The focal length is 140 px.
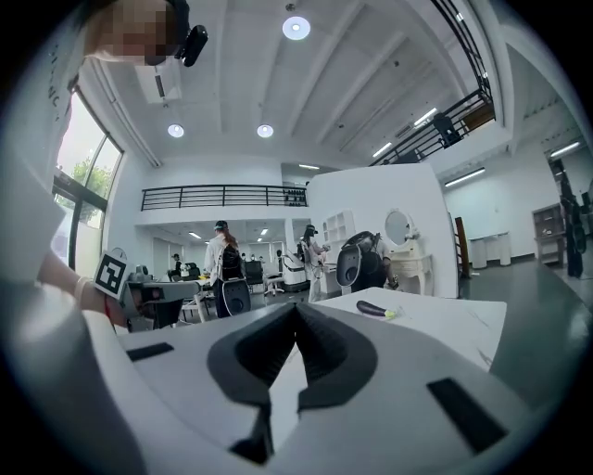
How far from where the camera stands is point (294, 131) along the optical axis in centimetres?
510.8

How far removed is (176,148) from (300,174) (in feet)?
18.600

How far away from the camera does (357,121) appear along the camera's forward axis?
4451mm

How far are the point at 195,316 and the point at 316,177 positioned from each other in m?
4.809

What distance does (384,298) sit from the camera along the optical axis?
0.571m

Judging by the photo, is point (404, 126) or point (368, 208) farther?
point (404, 126)

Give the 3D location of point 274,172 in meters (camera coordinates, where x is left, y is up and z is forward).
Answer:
(0.803, 2.321, 4.949)

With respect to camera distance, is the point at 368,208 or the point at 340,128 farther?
the point at 340,128

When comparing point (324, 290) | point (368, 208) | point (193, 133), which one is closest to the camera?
point (368, 208)

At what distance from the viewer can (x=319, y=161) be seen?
5655 millimetres

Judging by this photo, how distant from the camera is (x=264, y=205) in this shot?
440.5 cm

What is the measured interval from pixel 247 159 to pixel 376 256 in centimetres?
520.5

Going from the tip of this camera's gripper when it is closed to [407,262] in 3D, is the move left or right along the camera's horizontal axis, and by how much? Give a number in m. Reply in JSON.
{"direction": "right", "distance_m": 1.462}

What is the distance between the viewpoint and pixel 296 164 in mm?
5546

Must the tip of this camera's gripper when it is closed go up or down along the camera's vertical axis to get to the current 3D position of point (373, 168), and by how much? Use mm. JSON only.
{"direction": "up", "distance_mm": 1312}

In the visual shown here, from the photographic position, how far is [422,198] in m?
1.591

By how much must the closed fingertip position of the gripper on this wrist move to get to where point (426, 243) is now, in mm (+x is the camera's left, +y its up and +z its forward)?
(-1865, -80, 1460)

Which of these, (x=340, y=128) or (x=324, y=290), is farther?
(x=340, y=128)

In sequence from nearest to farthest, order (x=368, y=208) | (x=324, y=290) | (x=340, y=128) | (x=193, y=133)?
(x=368, y=208)
(x=324, y=290)
(x=193, y=133)
(x=340, y=128)

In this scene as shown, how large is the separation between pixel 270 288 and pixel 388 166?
3936mm

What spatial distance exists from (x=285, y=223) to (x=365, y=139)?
17.427ft

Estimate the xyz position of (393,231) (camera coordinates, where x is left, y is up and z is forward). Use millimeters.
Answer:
(-1641, 46, 2091)

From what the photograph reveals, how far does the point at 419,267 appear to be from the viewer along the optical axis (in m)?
1.353

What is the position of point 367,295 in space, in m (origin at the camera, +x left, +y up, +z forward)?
(-0.378, -0.325, 0.662)

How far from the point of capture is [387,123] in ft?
13.895

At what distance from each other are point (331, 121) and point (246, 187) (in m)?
4.135

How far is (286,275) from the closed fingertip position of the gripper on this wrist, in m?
3.671
